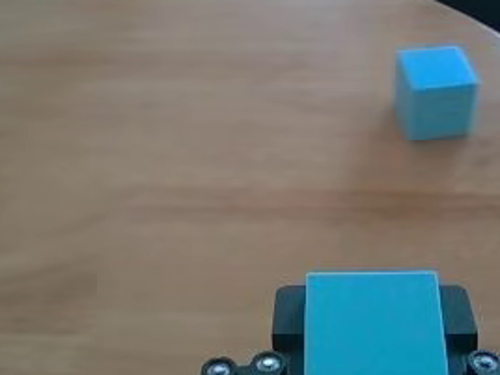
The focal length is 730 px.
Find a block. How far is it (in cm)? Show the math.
Location: (433, 81)
Edges: (436, 47), (436, 137)
Apparent size = 137 - 47 = 90 px
Real size ≈ 4.1 cm
Depth = focal length · real size / apparent size = 730 · 4.1 / 90 = 33.3 cm
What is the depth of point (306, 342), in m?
0.141
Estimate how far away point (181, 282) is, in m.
0.275
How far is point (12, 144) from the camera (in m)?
0.337
